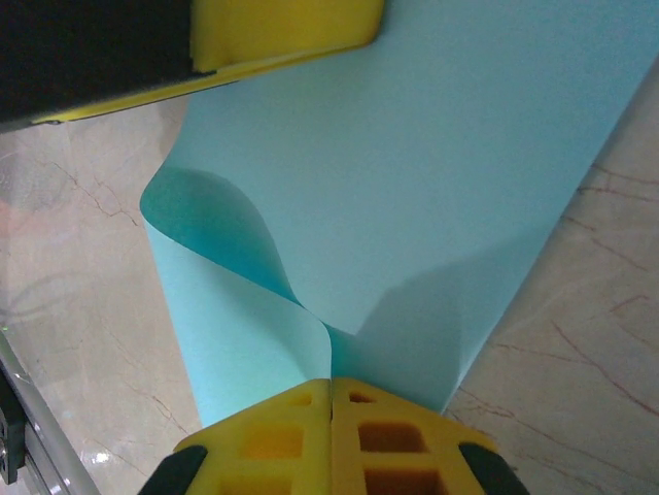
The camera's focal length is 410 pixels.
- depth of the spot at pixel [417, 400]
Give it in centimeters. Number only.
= 8.2
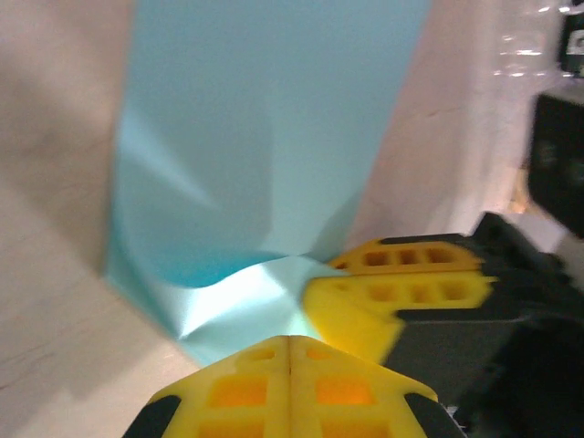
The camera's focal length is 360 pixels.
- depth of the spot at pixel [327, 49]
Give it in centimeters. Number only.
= 11.2
